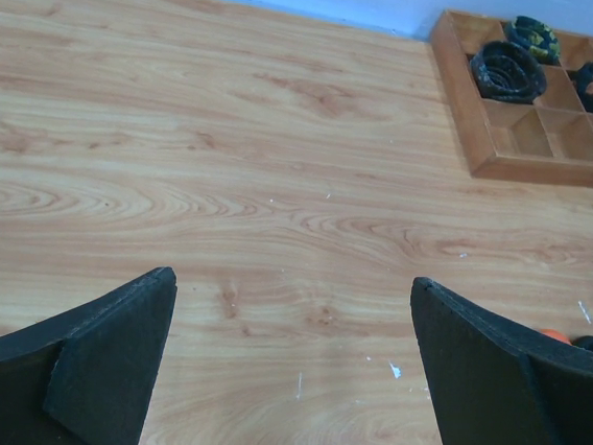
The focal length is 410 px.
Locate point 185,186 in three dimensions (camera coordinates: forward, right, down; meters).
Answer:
(0.414, -0.113, -0.036)

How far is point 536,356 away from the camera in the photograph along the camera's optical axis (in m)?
0.077

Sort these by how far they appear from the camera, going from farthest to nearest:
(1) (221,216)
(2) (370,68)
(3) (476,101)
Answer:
(2) (370,68), (3) (476,101), (1) (221,216)

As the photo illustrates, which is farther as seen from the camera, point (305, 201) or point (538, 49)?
point (538, 49)

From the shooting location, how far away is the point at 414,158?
50.7cm

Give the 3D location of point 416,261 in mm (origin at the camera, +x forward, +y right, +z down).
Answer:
(438, 128, 42)

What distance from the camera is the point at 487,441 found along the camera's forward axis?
8.9 centimetres

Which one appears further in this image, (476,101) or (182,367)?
(476,101)

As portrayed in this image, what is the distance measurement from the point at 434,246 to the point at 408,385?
0.514 feet

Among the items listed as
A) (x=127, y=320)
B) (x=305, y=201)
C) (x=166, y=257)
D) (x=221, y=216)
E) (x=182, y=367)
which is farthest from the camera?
(x=305, y=201)

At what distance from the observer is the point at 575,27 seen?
648mm

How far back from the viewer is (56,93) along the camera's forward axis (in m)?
0.428

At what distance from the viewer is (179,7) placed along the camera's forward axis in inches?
20.92

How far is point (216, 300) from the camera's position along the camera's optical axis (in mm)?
368

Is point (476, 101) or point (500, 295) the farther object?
point (476, 101)

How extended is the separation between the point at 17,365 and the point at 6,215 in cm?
36.2

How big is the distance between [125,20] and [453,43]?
0.433m

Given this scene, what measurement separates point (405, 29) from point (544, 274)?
415mm

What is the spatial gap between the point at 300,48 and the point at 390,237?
0.288 meters

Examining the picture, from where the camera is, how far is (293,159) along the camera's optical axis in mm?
462

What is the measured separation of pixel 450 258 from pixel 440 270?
21 millimetres

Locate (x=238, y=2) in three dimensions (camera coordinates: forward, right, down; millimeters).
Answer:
(565, -80, -303)

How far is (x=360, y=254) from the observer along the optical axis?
1.398 ft
